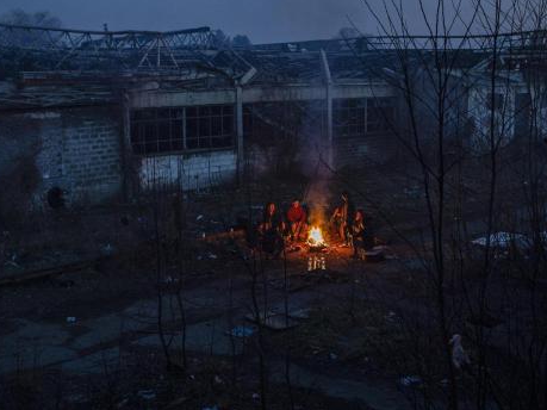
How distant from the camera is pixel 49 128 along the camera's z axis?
1724 cm

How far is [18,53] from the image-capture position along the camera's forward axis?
21.0 m

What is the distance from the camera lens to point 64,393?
25.3 ft

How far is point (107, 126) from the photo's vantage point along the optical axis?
18.4 meters

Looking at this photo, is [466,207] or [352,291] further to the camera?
[466,207]

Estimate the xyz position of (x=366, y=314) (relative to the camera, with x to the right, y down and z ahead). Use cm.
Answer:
(134, 157, 1024)

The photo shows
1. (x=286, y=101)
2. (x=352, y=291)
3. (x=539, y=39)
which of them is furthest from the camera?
(x=286, y=101)

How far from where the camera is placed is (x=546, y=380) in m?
2.82

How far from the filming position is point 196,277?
12862mm

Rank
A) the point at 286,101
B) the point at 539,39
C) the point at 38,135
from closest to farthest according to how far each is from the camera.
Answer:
the point at 539,39 → the point at 38,135 → the point at 286,101

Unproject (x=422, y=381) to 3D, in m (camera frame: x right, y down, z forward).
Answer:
(0.65, 0.78, 3.11)

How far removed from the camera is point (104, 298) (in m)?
11.8

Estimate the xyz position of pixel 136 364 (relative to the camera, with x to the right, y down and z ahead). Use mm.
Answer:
(-1601, 1860, 8356)

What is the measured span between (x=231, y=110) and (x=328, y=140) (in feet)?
11.5

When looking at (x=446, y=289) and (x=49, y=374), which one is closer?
(x=49, y=374)

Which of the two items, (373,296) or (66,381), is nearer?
(66,381)

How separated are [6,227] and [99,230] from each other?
1.94 meters

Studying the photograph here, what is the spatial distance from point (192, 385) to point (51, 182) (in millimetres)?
10972

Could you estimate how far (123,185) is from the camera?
18.8 m

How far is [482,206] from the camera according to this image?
18435mm

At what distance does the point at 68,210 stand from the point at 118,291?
6137 mm

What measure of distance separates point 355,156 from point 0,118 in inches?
454

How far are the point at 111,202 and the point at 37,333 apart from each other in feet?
28.7
